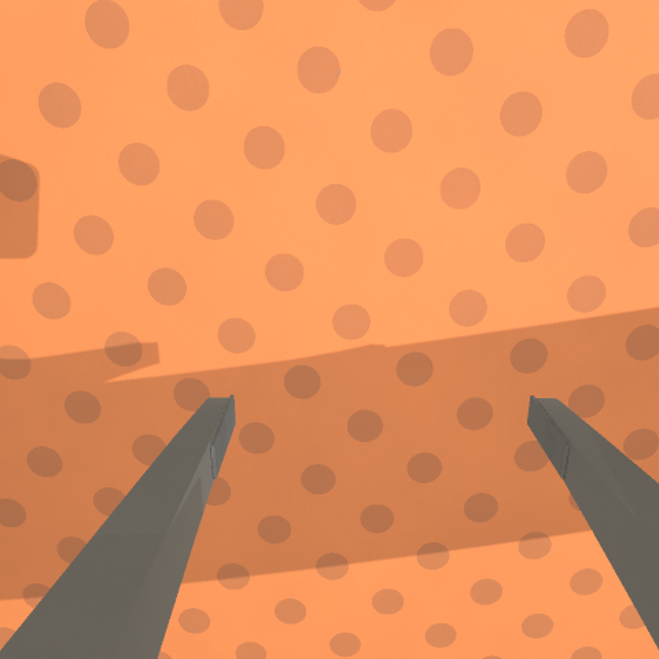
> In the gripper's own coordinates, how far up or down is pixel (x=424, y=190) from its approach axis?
Up: 4.2 centimetres.
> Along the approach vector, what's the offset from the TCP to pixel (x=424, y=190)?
5.9 centimetres.
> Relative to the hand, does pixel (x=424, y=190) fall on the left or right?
Right.
